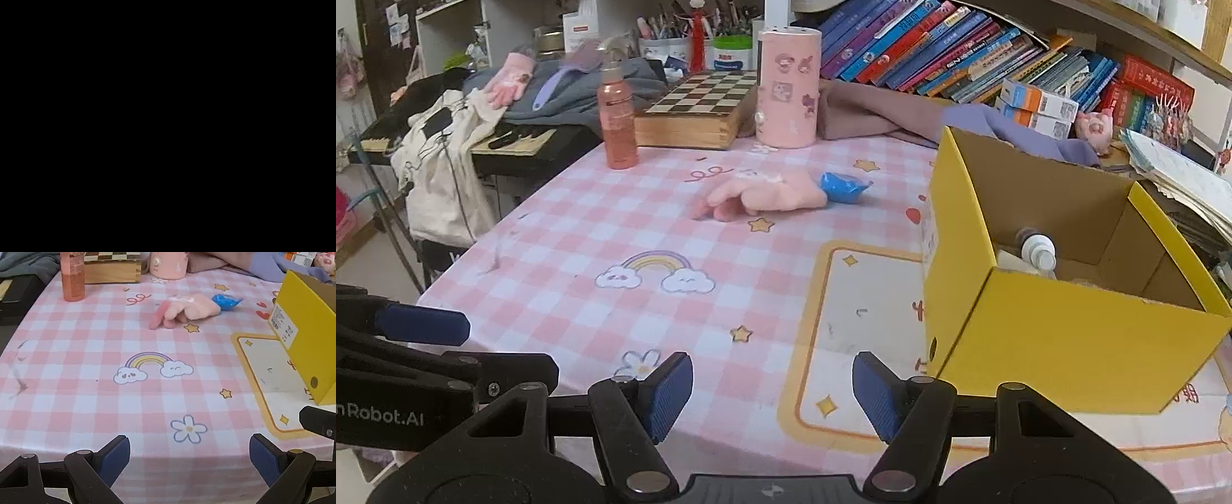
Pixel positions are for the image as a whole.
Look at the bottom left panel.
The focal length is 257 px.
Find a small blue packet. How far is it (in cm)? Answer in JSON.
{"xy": [225, 301], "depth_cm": 45.2}
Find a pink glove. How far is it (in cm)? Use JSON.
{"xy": [186, 309], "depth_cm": 38.8}
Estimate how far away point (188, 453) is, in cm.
25.6
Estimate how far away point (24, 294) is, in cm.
39.8
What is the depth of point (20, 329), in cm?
34.0
